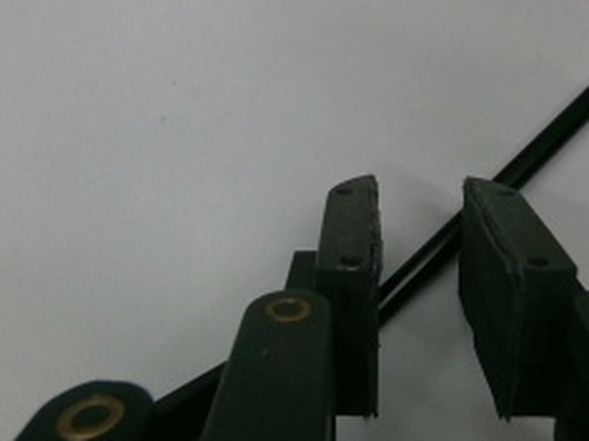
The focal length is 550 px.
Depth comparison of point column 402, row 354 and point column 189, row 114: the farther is point column 189, row 114.
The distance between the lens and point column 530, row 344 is 68 mm.
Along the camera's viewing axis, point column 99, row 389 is 63 mm out.
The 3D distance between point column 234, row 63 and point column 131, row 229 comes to 45 mm.
